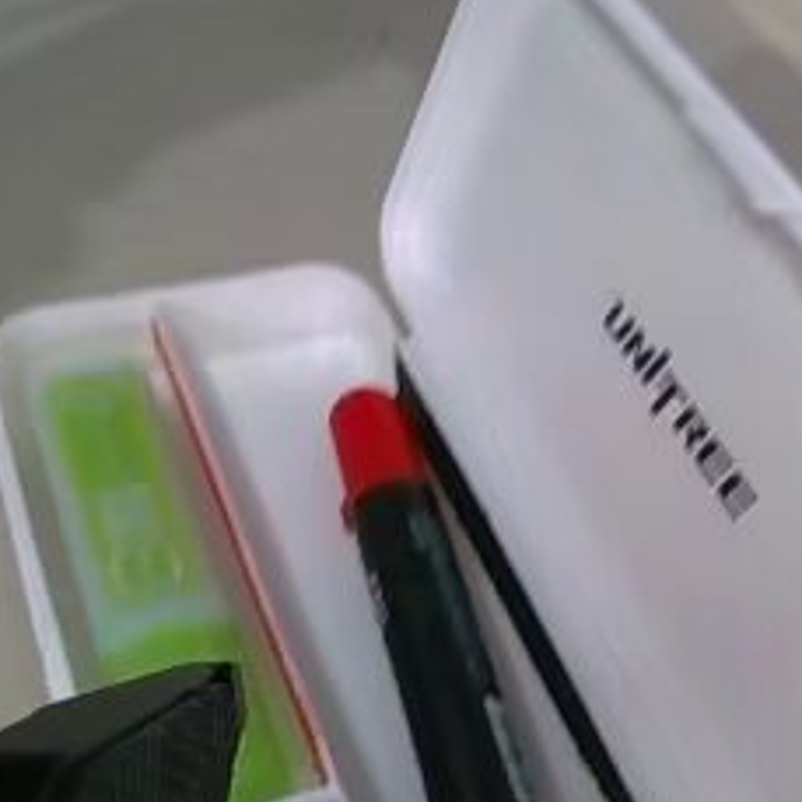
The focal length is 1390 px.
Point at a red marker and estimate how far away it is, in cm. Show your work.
Pixel: (436, 663)
Endpoints: (393, 676), (484, 650)
Size in pixels = sqrt((484 - 393)^2 + (676 - 650)^2) = 95 px
True size: about 1.7 cm
Depth = focal length * true size / size in pixels = 1390 * 1.7 / 95 = 24.9 cm
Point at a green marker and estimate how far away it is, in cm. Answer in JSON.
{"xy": [141, 530], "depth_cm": 26.2}
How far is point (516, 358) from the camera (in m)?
0.279
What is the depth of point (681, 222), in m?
0.233
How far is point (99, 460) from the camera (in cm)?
27.1
